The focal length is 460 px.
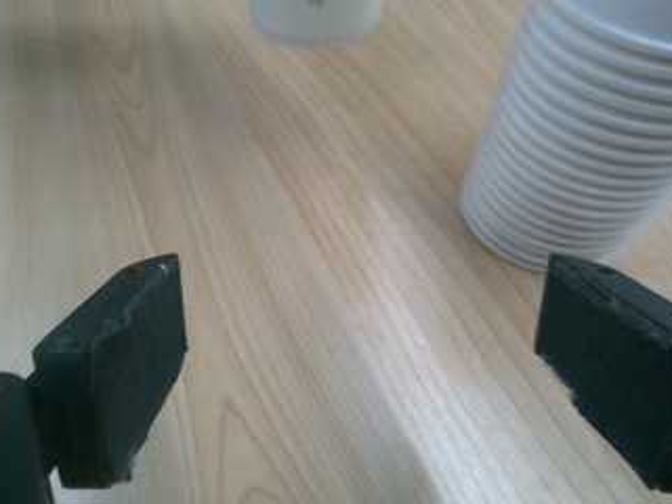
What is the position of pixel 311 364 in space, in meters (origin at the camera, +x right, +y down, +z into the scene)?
(-0.009, 0.041, 0.168)

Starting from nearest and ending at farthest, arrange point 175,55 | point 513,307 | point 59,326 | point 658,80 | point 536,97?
point 59,326 → point 658,80 → point 536,97 → point 513,307 → point 175,55

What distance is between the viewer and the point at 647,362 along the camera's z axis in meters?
0.071

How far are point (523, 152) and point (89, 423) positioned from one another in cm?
15.0

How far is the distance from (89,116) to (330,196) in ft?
0.491

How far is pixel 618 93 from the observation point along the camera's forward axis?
0.126 meters

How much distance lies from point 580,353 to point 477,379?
85 millimetres

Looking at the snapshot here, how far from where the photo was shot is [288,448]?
0.151m

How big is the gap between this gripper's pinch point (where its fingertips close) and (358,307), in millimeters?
71

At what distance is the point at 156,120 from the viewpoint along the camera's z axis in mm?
250

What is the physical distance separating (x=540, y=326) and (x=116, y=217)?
0.186 metres

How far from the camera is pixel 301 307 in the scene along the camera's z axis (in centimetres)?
18.2

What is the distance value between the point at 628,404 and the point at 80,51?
1.122ft

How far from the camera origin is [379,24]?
1.007 ft

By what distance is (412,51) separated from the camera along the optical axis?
28.8 centimetres

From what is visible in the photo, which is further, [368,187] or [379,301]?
[368,187]

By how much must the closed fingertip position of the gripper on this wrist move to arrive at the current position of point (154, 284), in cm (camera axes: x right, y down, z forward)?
(-3.8, 0.0, -3.0)

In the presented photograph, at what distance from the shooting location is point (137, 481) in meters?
0.145

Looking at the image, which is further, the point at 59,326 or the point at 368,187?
the point at 368,187

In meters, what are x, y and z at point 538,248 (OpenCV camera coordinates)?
(0.079, -0.001, 0.181)

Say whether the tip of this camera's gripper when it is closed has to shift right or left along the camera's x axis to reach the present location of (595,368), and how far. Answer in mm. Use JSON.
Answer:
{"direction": "right", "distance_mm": 41}

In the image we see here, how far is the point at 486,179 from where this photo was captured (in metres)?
0.185

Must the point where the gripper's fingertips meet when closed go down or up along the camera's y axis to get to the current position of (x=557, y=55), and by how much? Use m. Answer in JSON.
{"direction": "up", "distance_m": 0.063}

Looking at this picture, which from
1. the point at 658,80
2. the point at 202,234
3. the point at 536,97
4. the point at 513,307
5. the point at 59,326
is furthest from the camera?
the point at 202,234

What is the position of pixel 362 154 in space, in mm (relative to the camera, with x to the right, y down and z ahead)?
(13, -50, 233)

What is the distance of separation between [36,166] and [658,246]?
0.298 m

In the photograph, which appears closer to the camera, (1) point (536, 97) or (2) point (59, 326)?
(2) point (59, 326)
